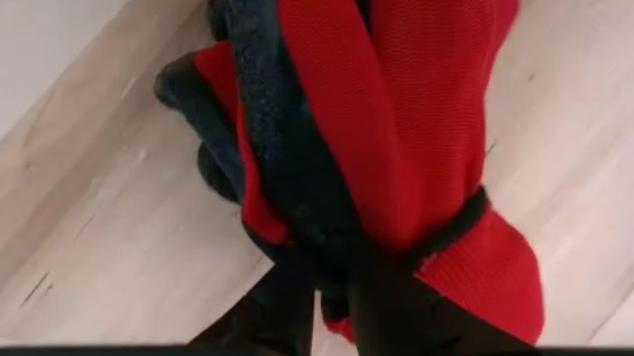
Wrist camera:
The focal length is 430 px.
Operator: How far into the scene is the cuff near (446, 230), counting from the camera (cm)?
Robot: About 11.1 cm.
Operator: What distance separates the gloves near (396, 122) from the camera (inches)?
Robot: 4.0 in, roughly.
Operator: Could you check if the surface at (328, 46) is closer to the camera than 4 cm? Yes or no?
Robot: No
